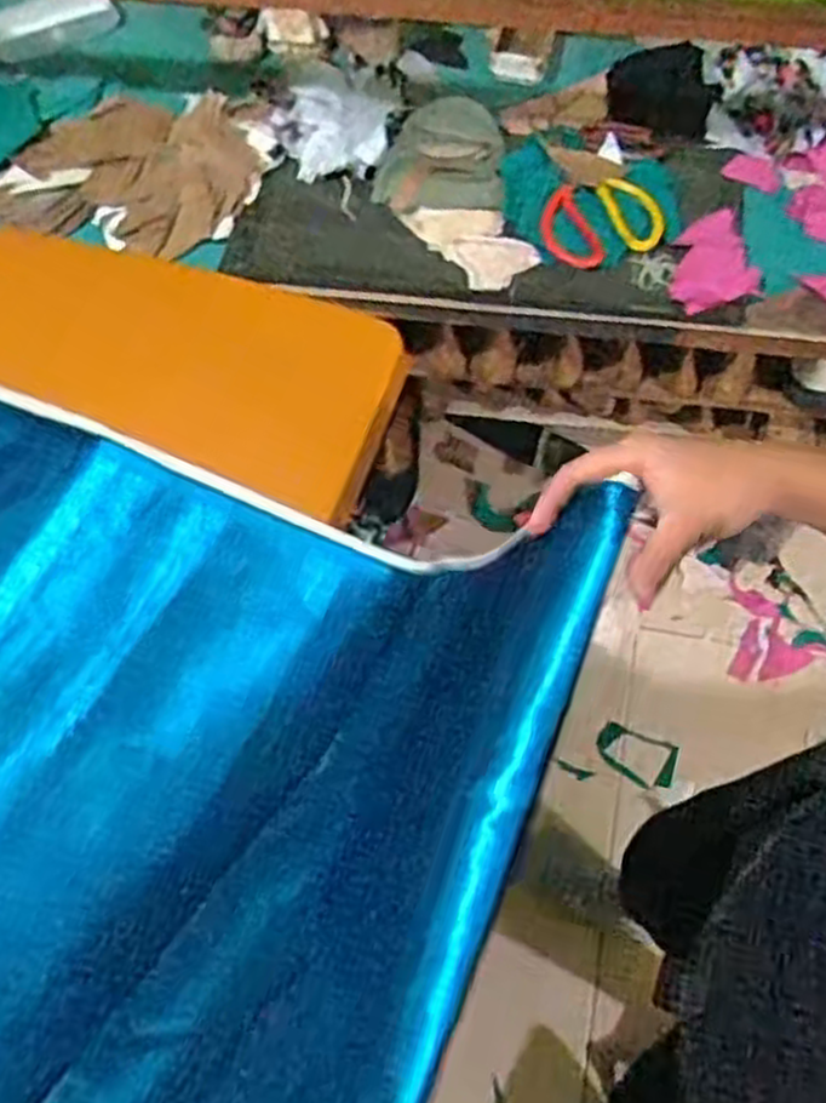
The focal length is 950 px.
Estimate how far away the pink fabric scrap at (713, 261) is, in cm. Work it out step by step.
Endpoints: (671, 299), (754, 267)
True size ~ 9.0 cm
Size in pixels = sqrt((754 - 671)**2 + (299 - 267)**2) = 89 px
Distance from the camera = focal length * true size / size in pixels = 950 * 9.0 / 89 = 96.1 cm
